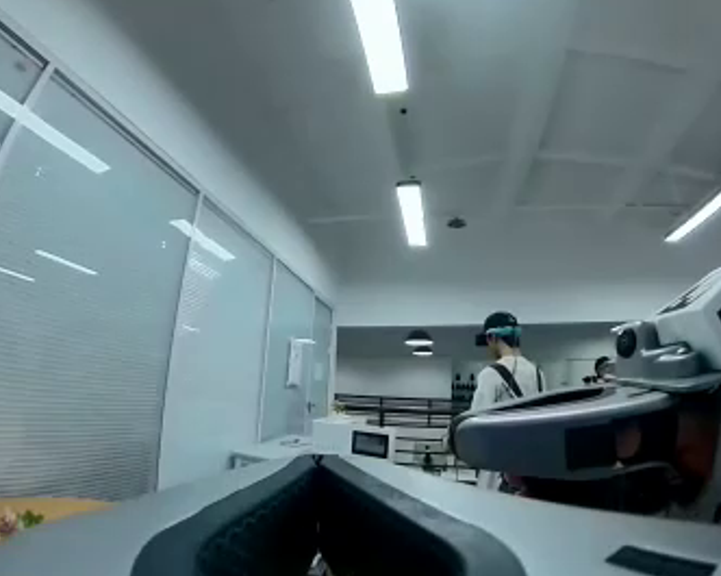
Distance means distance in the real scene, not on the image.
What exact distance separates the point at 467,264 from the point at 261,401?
11.618 feet

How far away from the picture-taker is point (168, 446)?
5.213 feet

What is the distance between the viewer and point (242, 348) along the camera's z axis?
2412 mm

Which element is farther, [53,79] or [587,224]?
[587,224]

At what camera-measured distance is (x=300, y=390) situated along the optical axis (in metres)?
3.467

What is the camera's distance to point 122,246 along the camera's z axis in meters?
1.368

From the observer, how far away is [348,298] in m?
4.899

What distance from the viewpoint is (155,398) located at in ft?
5.047

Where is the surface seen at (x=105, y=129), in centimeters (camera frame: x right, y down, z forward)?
(-121.4, -80.0, 121.8)

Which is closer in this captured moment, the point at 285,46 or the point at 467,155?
the point at 285,46

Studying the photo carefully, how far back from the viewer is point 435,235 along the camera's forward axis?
4.954 m

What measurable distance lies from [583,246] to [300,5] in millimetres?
4847

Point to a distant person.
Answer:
(500, 374)

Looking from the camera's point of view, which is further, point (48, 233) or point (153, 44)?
point (153, 44)

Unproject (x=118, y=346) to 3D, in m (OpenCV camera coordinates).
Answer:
(-1.181, 0.286, 1.324)

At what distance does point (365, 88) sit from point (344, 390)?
4.247 metres

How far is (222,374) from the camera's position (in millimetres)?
2157

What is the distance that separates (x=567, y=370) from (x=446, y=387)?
1.918 meters
